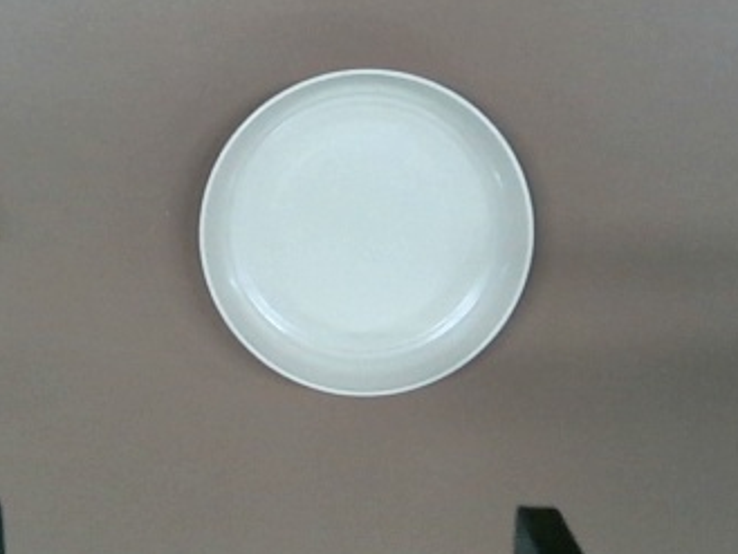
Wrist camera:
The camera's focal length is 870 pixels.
Q1. What is the depth value of the empty beige plate at <369, 232>? (Unit: meters)
A1. 0.536

Q2. Could you estimate how far the point at <537, 68> is from the camera? (Unit: meters)
A2. 0.517

Q3. What's the range from the camera to the point at <496, 250>? (Unit: meters)
A3. 0.533

Q4. What's the camera's distance to the point at <335, 108>? (Unit: meters)
A4. 0.512

Q5. need distance the empty beige plate at <369, 232> to the point at <362, 5>
(Unit: meters)
A5. 0.137

